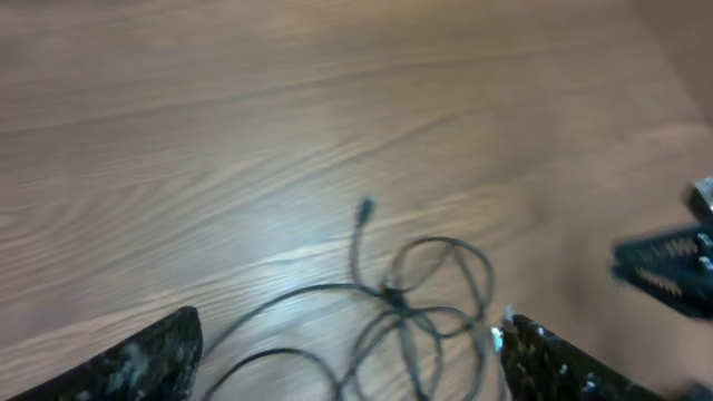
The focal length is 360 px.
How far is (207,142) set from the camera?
1.414 feet

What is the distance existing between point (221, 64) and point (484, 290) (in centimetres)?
45.3

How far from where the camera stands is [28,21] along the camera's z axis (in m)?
0.42

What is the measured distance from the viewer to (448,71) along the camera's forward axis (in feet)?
1.90

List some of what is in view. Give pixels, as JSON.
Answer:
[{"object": "cables", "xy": [412, 301]}]

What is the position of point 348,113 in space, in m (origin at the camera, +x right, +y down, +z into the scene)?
(-0.013, -0.122, 0.500)

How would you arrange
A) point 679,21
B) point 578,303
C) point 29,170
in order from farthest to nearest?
point 679,21
point 578,303
point 29,170

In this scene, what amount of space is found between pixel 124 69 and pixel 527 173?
569 mm

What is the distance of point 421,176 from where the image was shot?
19.73 inches

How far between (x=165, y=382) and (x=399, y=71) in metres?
0.54

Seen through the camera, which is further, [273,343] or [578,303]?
[578,303]

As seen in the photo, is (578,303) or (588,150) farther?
(588,150)

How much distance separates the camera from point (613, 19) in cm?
76.3

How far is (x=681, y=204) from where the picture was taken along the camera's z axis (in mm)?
639

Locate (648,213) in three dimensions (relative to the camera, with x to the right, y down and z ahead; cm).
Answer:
(49.4, 2.1, 60.8)

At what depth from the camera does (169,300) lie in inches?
14.48

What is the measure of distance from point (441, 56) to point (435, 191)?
23.9 cm

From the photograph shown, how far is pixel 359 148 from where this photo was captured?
487 millimetres
